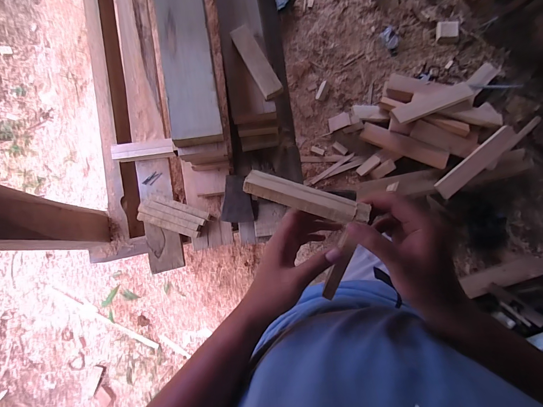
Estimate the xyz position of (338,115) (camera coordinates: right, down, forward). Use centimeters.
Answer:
(32.0, -41.8, 136.8)

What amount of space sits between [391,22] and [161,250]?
1.55 meters

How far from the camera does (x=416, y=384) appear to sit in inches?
9.42

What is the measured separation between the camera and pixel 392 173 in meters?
1.34

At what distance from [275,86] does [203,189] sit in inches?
11.06

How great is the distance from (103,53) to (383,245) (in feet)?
2.63

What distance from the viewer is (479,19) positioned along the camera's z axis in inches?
57.24

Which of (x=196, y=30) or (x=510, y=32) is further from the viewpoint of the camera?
(x=510, y=32)

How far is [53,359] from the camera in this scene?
1657mm

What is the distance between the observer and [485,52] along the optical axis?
145.2cm

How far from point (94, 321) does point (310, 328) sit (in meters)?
1.75

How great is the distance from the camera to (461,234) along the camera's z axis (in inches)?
52.28

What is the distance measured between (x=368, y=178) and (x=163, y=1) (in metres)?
1.13

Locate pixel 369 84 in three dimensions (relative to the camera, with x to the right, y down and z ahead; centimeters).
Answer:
(49.3, -59.9, 144.2)

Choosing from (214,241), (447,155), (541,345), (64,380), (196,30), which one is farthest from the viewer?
(64,380)

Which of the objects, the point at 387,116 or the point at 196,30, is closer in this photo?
the point at 196,30

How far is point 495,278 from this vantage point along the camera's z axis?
1061 mm

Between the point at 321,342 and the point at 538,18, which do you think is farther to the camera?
the point at 538,18

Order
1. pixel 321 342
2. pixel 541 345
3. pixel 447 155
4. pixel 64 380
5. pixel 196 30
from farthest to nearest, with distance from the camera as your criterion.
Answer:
pixel 64 380
pixel 447 155
pixel 541 345
pixel 196 30
pixel 321 342

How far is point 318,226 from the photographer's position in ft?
1.38

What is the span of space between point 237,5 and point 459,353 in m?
0.62

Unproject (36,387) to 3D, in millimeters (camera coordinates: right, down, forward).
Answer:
(-1327, 1038, 1623)

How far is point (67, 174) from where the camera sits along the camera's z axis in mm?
1804
